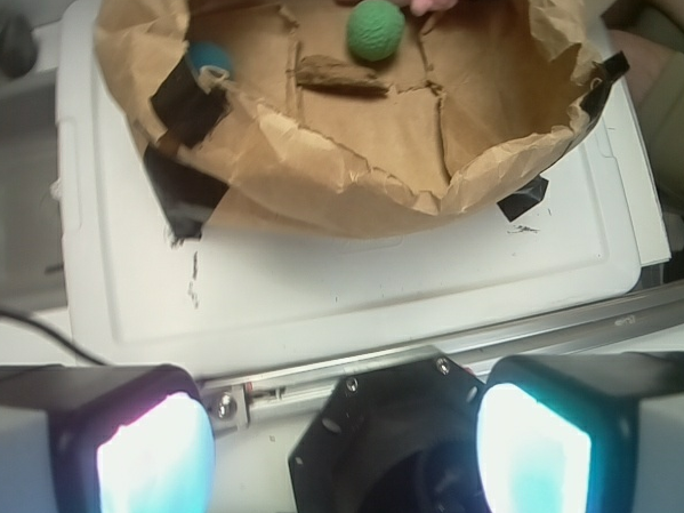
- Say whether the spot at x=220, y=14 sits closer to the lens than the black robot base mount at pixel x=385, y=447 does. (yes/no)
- No.
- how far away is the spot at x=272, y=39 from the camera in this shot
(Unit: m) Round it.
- 0.26 metres.
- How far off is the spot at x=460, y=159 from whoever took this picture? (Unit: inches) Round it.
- 10 inches.
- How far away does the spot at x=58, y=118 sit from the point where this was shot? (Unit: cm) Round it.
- 26 centimetres.
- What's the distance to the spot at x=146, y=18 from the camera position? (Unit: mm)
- 157 millimetres.
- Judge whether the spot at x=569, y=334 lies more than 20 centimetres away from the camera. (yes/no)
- Yes.
